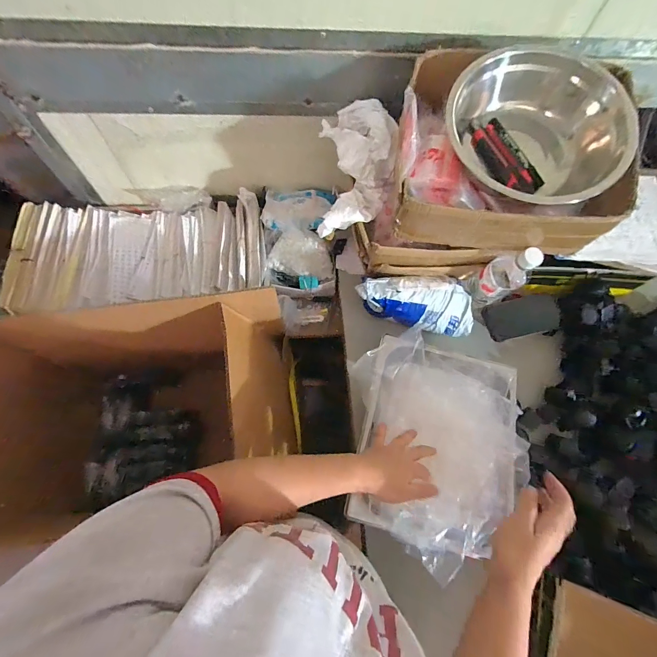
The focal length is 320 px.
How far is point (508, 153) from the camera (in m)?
0.495
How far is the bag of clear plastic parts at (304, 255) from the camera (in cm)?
73.8
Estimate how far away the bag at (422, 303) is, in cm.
67.3
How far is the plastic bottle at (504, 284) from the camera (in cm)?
62.6
